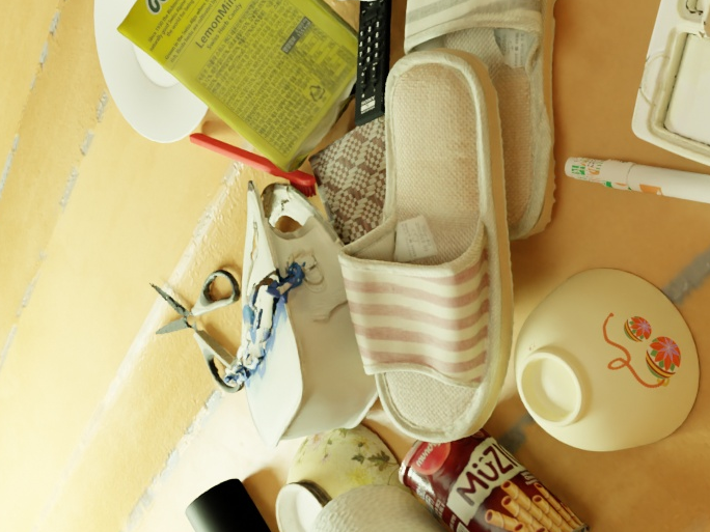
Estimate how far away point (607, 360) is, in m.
0.555
